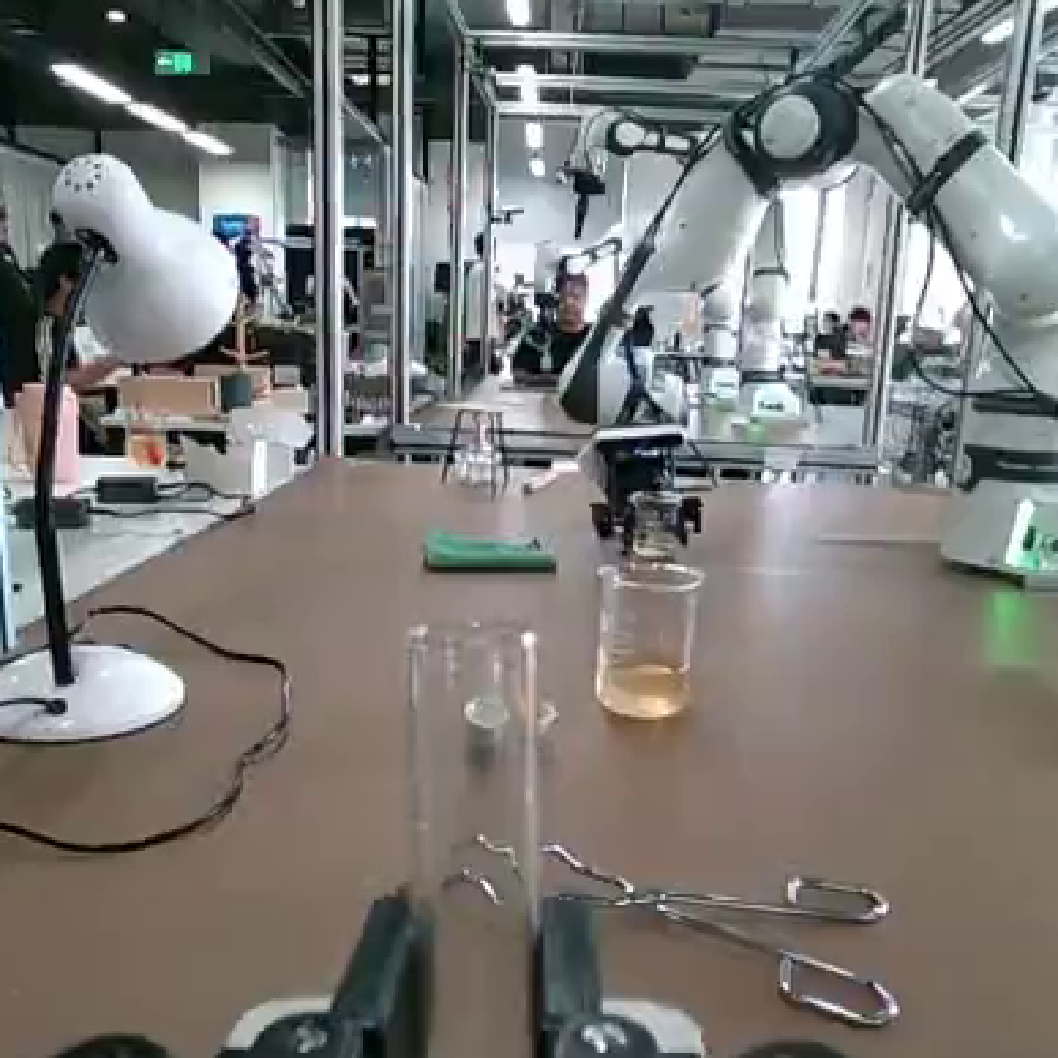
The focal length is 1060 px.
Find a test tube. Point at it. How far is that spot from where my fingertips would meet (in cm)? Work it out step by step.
Where the fingertips would meet: at (485, 952), depth ≈ 15.6 cm
Test tube: at (473, 674), depth ≈ 14.1 cm
Forward = object depth − fingertip depth = 14.1 − 15.6 = -1.5 cm
Right of the fingertips ≈ -0.1 cm
Down from the fingertips ≈ -4.2 cm
Straight-line distance = √(forward² + right² + down²) = √((-1.5)² + (-0.1)² + (-4.2)²) = 4.5 cm
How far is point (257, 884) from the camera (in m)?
0.514
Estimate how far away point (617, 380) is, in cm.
147.0
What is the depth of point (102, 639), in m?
0.874
